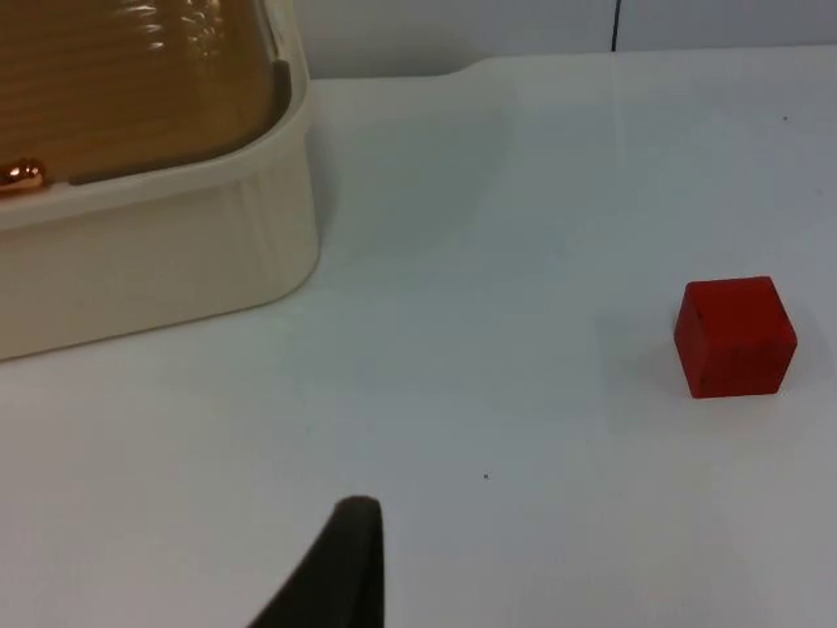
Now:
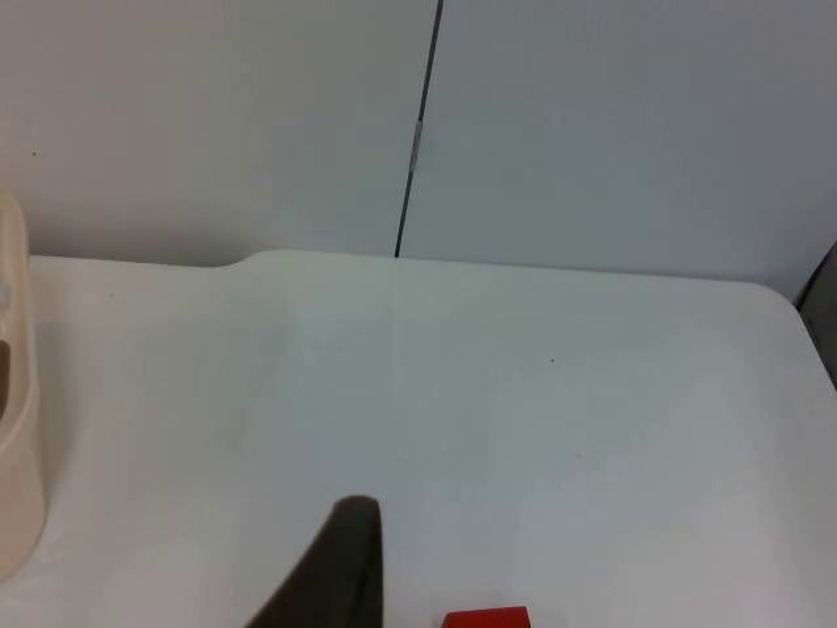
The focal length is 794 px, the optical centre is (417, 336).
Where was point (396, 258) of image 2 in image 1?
[612, 52]
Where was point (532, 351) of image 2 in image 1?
[762, 113]
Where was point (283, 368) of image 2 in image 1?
[509, 143]
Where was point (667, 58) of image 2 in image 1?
out of view
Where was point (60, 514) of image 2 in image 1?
[331, 250]
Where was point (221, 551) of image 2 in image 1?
[468, 271]
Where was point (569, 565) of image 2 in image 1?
[814, 276]
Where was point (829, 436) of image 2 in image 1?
out of view
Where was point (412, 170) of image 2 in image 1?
out of view
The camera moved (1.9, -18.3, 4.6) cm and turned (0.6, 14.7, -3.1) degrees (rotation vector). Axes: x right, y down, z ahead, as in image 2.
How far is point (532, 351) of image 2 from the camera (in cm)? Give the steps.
Same point in image 1: (762, 113)
Lens distortion: small
Without the rotation = (762, 113) rotated by (-0.6, -14.7, 3.1) degrees = (549, 150)
Shift in y = 150 - 351 = -201 px
Pixels from centre = 150 - 336 = -186 px
Depth = (focal length * move down - pixels from centre * move ahead) / shift = (794 * (-18.3) - (-186) * 4.6) / (-201) = (-14530.2 - (-855.6)) / (-201) = -13674.6 / (-201) = 68.0 cm
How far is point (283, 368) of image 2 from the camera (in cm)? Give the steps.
Same point in image 1: (509, 143)
Lens distortion: small
Without the rotation = (509, 143) rotated by (-0.6, -14.7, 3.1) degrees = (314, 151)
Shift in y = 151 - 368 = -217 px
Pixels from centre = 151 - 336 = -185 px
Depth = (focal length * move down - pixels from centre * move ahead) / shift = (794 * (-18.3) - (-185) * 4.6) / (-217) = (-14530.2 - (-851)) / (-217) = -13679.2 / (-217) = 63.0 cm
